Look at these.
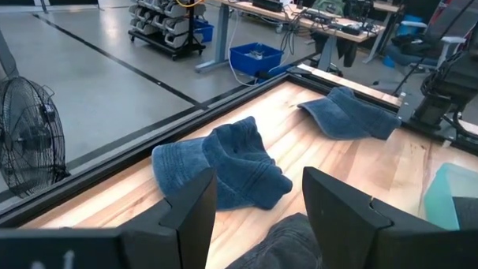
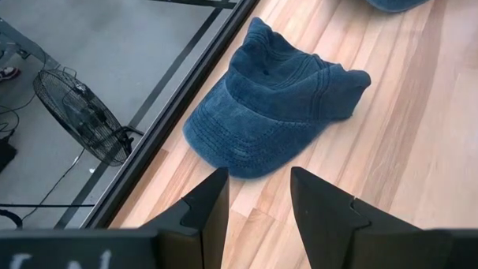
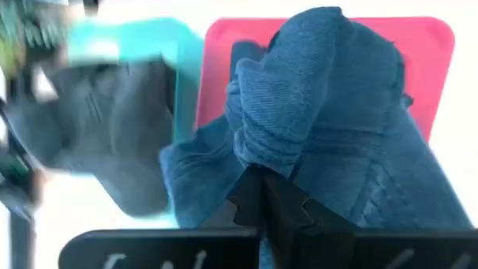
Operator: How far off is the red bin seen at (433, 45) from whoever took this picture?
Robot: From the lens, the red bin seen at (433, 45) is about 7.5 in away.
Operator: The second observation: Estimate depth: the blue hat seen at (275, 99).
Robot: From the lens, the blue hat seen at (275, 99) is about 10.9 in away.
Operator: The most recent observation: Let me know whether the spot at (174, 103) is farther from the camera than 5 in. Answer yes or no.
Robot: yes
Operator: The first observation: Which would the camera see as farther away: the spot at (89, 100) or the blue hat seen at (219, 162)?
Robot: Of the two, the spot at (89, 100) and the blue hat seen at (219, 162), the farther is the spot at (89, 100).
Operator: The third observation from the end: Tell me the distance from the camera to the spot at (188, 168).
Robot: The depth at the spot at (188, 168) is 14.3 in.
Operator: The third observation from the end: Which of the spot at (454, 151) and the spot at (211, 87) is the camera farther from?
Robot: Of the spot at (454, 151) and the spot at (211, 87), the more remote from the camera is the spot at (211, 87).
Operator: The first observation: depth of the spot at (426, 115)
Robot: The spot at (426, 115) has a depth from the camera of 23.2 in.
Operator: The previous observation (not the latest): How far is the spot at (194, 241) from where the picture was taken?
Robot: Looking through the camera, the spot at (194, 241) is about 2.2 in away.
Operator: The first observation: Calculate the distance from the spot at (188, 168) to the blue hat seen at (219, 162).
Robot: The 3D distance between the spot at (188, 168) and the blue hat seen at (219, 162) comes to 1.8 in.
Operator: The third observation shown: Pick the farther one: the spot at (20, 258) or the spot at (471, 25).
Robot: Of the spot at (20, 258) and the spot at (471, 25), the one with the larger depth is the spot at (20, 258).
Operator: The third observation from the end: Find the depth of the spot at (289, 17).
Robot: Relative to the camera, the spot at (289, 17) sits at a depth of 80.2 in.
